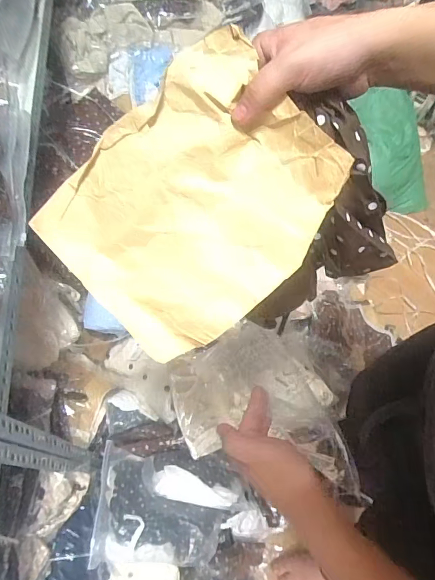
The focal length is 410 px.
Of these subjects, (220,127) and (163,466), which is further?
(163,466)

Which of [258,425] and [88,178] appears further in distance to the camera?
[258,425]

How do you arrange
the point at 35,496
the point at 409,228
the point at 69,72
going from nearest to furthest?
the point at 35,496 → the point at 69,72 → the point at 409,228

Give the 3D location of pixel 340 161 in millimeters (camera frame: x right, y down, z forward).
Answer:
(84, -87, 278)

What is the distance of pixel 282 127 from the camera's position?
0.31 m

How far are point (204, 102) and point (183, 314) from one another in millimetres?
169

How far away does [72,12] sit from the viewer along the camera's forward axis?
1.28m

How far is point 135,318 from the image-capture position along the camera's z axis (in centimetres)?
36.4

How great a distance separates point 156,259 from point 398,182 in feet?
4.59

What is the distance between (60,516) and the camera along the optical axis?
74.1 centimetres

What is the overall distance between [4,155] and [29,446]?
1.547 ft

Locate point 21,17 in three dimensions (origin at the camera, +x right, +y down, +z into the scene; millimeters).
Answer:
(-404, -559, 839)

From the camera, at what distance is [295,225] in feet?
1.01

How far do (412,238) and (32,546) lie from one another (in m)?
1.46

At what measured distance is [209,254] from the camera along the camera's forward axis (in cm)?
33.8

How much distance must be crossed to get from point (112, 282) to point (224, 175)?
134mm

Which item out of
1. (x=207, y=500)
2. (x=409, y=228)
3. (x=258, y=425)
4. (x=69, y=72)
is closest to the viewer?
(x=258, y=425)

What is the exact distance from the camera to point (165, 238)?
0.35 metres

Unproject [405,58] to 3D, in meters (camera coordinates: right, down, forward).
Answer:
(0.136, -0.167, 0.295)

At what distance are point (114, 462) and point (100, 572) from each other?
0.732 feet

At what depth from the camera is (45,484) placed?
719 mm

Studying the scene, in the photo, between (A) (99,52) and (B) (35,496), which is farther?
(A) (99,52)

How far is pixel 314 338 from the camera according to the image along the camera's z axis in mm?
1049
